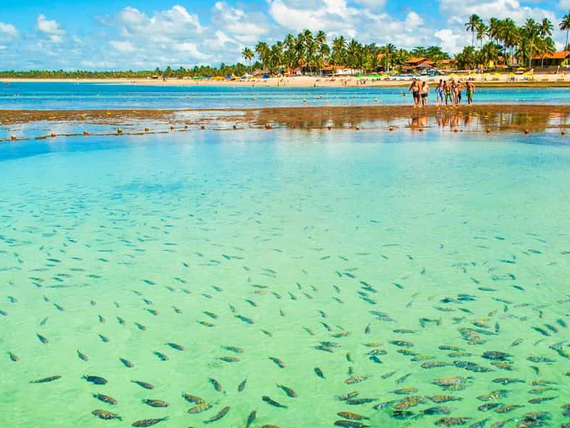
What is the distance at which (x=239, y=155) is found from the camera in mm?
25877

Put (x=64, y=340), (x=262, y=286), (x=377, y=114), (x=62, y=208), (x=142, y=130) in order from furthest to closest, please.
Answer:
1. (x=377, y=114)
2. (x=142, y=130)
3. (x=62, y=208)
4. (x=262, y=286)
5. (x=64, y=340)

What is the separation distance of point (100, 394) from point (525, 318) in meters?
5.94

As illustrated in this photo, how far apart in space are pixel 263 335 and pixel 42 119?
4549 centimetres

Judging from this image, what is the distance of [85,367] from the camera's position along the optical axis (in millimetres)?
7599

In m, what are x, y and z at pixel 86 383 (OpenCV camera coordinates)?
(-2.45, 2.09, 7.25)

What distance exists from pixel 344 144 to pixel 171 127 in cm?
1466

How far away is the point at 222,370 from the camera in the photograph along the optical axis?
741 centimetres

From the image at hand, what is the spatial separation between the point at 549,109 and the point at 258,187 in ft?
130

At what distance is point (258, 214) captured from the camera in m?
15.1

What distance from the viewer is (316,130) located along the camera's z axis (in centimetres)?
3666

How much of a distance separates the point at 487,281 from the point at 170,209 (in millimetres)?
9196

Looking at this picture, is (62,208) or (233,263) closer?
(233,263)

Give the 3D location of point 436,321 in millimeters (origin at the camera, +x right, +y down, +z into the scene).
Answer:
(2257, 1595, 8364)

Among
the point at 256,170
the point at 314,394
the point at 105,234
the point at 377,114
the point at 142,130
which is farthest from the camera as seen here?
the point at 377,114

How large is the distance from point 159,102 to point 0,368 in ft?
249

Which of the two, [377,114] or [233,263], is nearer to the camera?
[233,263]

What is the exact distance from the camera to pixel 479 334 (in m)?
7.92

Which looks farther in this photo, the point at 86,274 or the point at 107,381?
the point at 86,274

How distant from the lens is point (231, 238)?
42.6 ft

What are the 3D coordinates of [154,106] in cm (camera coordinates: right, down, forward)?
(-1517, -1253, 6797)

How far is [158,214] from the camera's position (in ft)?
51.0

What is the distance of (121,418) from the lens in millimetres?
6468
